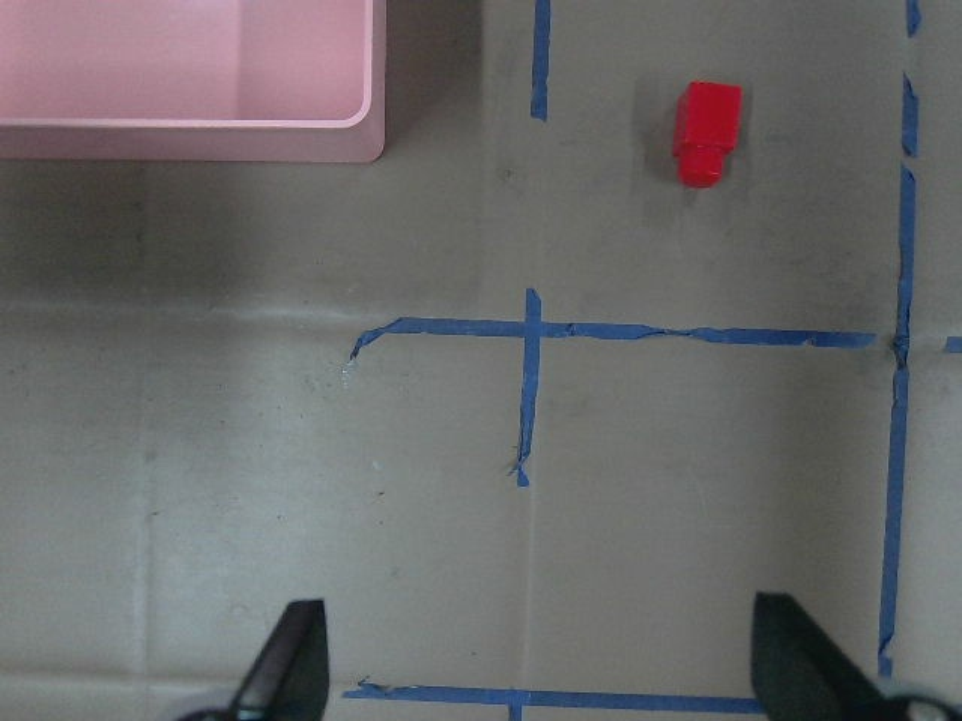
From this photo, how wide is the red block located at x=710, y=105?
(1) 3.7 centimetres
(2) 1.1 centimetres
(3) 2.5 centimetres
(4) 1.7 centimetres
(1)
The red block located at x=710, y=105: how long?
(1) 6.0 centimetres
(2) 9.0 centimetres
(3) 4.0 centimetres
(4) 2.6 centimetres
(1)
